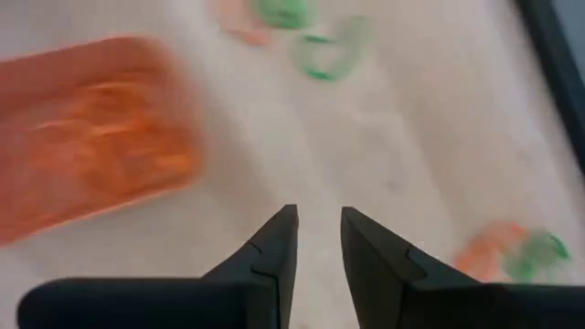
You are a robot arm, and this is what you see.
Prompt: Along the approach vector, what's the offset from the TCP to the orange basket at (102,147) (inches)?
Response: 5 in

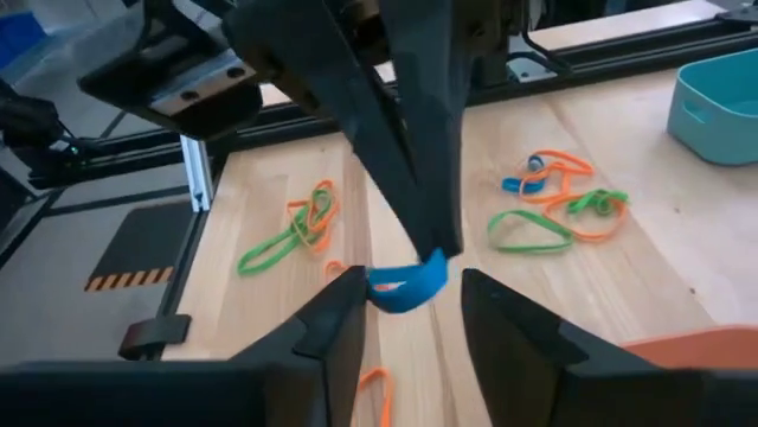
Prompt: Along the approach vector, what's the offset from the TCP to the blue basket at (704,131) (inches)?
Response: 10 in

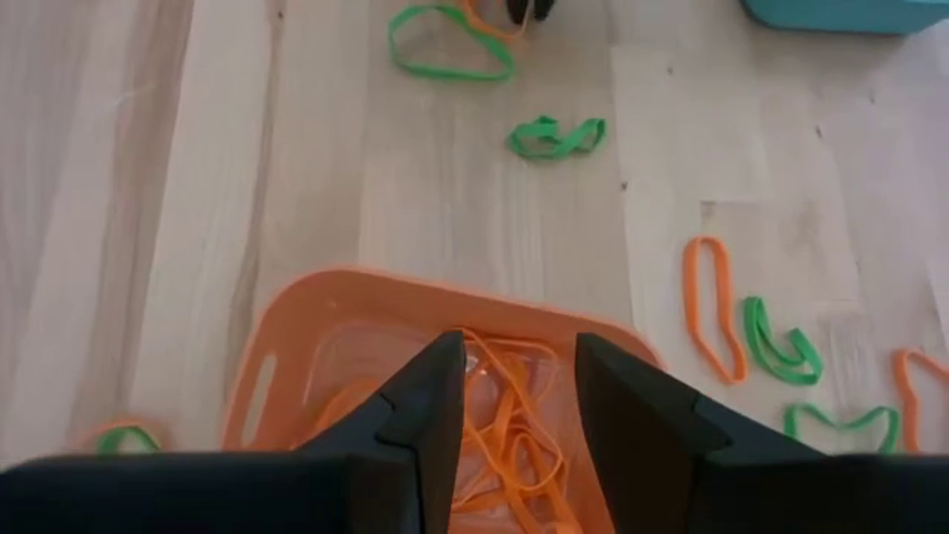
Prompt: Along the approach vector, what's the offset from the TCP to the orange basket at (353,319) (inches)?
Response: 4 in

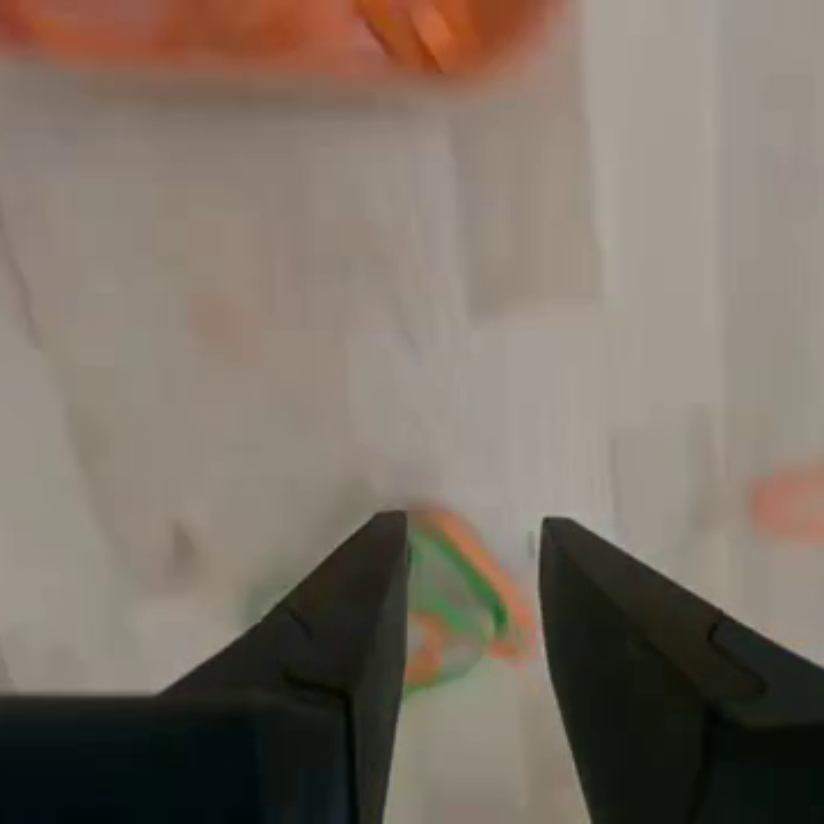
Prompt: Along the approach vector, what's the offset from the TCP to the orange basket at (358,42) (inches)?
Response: 6 in

